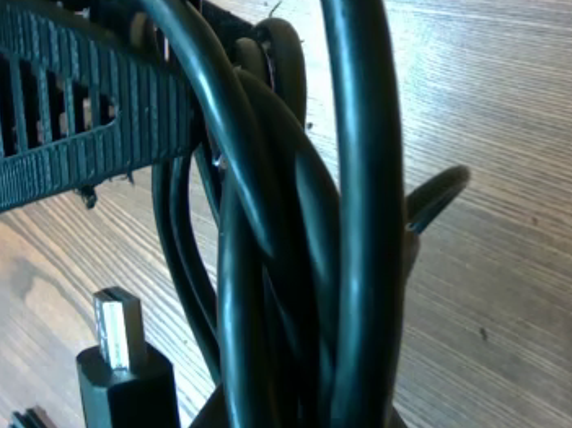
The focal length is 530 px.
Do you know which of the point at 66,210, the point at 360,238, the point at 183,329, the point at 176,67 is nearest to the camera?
the point at 360,238

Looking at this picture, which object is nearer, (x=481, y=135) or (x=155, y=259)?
(x=481, y=135)

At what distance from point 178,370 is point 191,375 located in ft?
0.05

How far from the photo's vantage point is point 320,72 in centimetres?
36.8

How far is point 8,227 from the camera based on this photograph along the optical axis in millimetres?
596

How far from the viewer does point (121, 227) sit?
48.0 cm

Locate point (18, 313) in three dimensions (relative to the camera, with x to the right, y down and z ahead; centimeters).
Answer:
(-28.0, 10.4, 56.9)

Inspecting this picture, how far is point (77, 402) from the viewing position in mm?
499

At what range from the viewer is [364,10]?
0.185ft

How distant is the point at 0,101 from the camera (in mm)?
103

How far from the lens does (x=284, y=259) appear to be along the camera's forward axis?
0.07m

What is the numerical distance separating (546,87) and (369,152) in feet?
0.88

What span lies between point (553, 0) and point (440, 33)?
0.06 meters

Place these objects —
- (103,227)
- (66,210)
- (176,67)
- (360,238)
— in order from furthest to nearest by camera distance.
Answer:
(66,210) → (103,227) → (176,67) → (360,238)

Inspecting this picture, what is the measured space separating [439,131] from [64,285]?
39.2 centimetres

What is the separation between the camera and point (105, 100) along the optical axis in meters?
0.10

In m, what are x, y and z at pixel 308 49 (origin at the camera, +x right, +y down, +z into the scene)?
(0.017, -0.118, 0.375)

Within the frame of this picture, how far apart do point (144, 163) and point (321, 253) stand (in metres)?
0.04

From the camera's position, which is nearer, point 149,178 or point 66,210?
point 149,178

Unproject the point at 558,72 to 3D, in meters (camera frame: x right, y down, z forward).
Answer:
(0.147, -0.077, 0.277)

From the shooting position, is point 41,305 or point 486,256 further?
point 41,305

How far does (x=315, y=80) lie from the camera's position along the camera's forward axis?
0.37 meters
